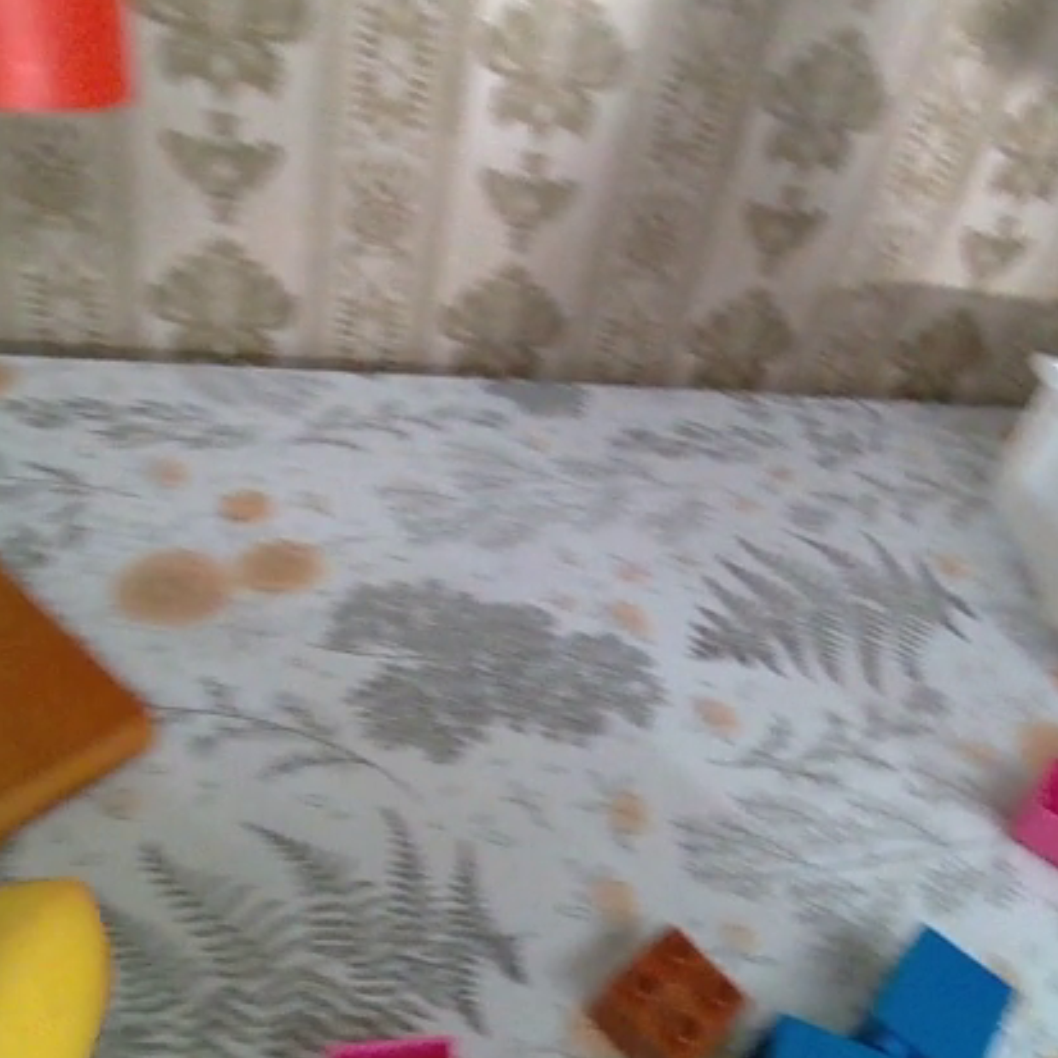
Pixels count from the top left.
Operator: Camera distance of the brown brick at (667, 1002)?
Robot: Looks like 27.9 cm.
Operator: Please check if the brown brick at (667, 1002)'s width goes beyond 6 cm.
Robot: No
